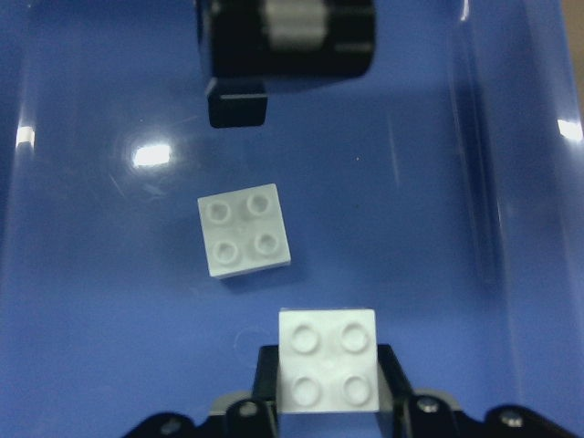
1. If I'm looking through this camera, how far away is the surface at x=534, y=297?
6.7 inches
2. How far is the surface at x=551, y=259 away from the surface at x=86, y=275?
7.5 inches
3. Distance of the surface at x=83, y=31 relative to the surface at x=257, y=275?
5.7 inches
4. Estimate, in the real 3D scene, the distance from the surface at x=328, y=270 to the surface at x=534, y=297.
3.3 inches
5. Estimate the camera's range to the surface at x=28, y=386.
6.9 inches
